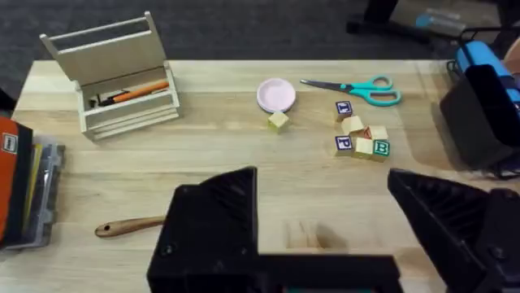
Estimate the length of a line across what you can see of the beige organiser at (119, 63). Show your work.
Physical size ≈ 18.6 cm
Edge pixels: (76, 85), (167, 60)
Size in pixels = sqrt((167 - 76)^2 + (85 - 60)^2) = 94 px
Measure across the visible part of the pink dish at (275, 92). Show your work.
Physical size ≈ 8.0 cm
Edge pixels: (257, 95), (295, 95)
Size in pixels = 295 - 257 = 38 px
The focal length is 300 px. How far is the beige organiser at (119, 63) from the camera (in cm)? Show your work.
Distance = focal length * physical size / size in pixels = 300 * 18.6 / 94 = 59.4 cm
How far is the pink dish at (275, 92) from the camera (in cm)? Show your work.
Distance = focal length * physical size / size in pixels = 300 * 8.0 / 38 = 63.2 cm
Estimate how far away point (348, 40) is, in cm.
192.8
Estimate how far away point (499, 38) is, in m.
1.834
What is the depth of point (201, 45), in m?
1.907
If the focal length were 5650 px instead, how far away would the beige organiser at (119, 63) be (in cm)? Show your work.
Distance = focal length * physical size / size in pixels = 5650 * 18.6 / 94 = 1118.0 cm
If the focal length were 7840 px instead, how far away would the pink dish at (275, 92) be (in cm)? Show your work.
Distance = focal length * physical size / size in pixels = 7840 * 8.0 / 38 = 1650.5 cm
